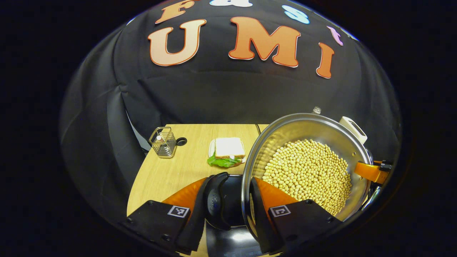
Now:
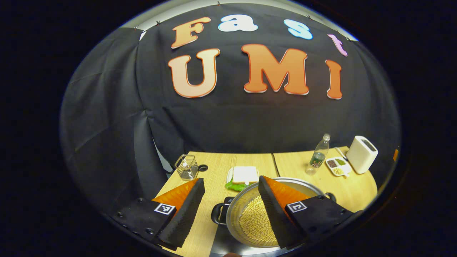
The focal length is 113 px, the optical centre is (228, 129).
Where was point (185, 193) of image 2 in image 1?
on the gripper
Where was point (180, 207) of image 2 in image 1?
on the gripper
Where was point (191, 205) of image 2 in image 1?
on the gripper
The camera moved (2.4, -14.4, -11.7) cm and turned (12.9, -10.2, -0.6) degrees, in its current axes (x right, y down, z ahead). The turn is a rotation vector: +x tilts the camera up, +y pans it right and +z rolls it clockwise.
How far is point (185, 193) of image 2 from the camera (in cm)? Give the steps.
Match in image 1: it moves with the camera, so can't triangulate
Estimated depth: about 9.7 cm
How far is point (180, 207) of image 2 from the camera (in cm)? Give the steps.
Match in image 1: it moves with the camera, so can't triangulate
Estimated depth: about 7.0 cm
